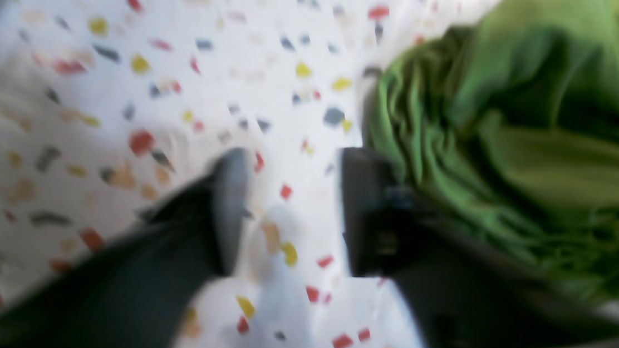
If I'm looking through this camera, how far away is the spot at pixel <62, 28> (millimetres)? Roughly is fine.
~182 mm
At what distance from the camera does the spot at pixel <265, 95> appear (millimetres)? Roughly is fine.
~183 mm
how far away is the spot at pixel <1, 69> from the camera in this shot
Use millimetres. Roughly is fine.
~171 mm
